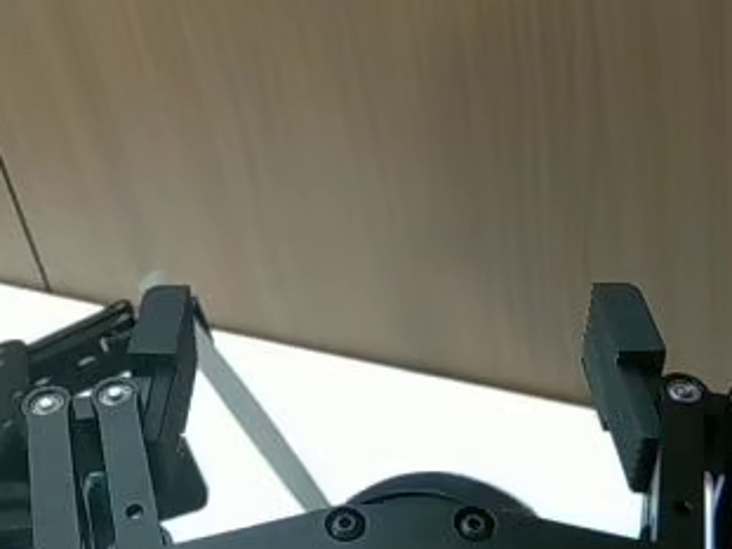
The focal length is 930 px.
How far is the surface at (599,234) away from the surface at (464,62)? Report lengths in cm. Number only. 10.2
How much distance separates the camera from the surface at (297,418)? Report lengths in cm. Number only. 55.1
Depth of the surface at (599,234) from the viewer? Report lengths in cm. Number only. 43.9
